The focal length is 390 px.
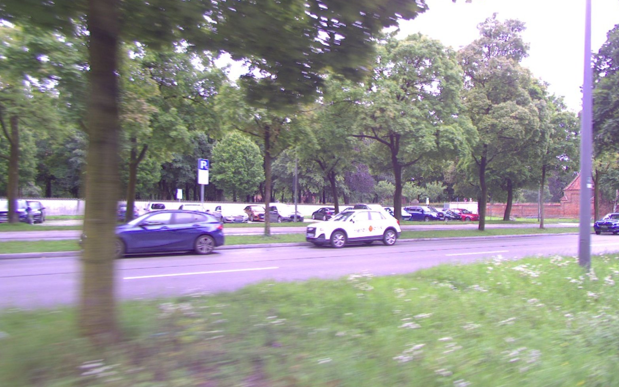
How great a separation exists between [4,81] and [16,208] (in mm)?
8632

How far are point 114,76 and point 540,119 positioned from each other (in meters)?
25.0

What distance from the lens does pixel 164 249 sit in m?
12.4

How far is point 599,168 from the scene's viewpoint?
35.4 meters

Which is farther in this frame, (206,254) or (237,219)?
(237,219)

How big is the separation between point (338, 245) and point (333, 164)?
496 inches

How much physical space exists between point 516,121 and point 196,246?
1748 centimetres

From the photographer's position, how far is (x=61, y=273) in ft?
29.0

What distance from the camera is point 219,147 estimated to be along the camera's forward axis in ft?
158

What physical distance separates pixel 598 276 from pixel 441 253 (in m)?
6.38

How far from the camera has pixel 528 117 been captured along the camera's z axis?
66.8 feet

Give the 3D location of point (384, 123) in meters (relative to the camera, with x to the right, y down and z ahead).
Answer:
(3.51, -3.14, 18.03)

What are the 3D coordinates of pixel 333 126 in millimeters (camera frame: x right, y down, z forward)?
(1424, -3707, 22463)

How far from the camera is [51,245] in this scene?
13.9 meters

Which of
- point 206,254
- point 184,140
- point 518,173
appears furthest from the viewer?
point 518,173

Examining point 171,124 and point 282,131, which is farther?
point 171,124

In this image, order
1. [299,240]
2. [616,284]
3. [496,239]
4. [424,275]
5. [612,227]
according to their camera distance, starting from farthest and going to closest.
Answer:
1. [612,227]
2. [496,239]
3. [299,240]
4. [424,275]
5. [616,284]

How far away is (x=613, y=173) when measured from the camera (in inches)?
1329

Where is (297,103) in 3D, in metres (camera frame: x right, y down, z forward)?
(-0.15, -1.08, 4.94)

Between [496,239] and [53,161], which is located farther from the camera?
[53,161]

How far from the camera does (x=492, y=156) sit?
25.4m

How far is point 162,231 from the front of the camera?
1232 cm

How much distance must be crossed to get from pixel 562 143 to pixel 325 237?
19.7 m
